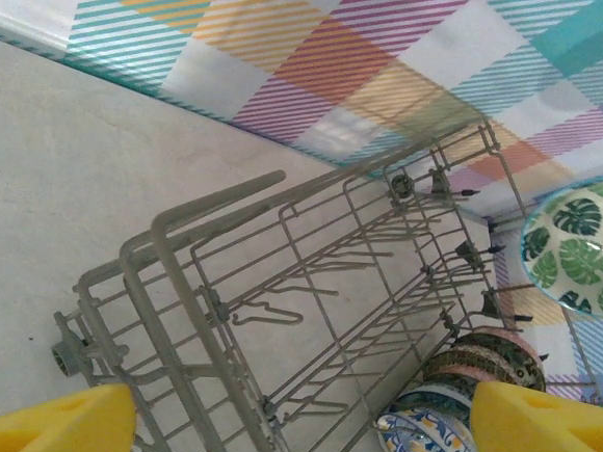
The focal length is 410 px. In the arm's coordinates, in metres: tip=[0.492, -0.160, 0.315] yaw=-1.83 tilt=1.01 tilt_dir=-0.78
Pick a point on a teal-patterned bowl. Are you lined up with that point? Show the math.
Teal-patterned bowl: pixel (580, 234)
Where the gripper would land, going straight down: (62, 408)
Error right in the picture ≈ 0.321 m
Error up in the picture ≈ 0.134 m
Picture right, in the arm's axes = (cos(yaw), sin(yaw)) = (cos(-1.83), sin(-1.83)) = (-0.256, -0.967)
Picture up, in the arm's axes = (-sin(yaw), cos(yaw)) = (0.967, -0.256)
Move = error right × picture right + error up × picture up = 0.321 × (-0.256, -0.967) + 0.134 × (0.967, -0.256) = (0.047, -0.345) m
New position = tip + move = (0.492, -0.160) + (0.047, -0.345) = (0.539, -0.505) m
Length of the move = √(0.047² + (-0.345)²) = 0.348 m
Lined up (within 0.02 m)? 0.348 ≥ 0.02, so no
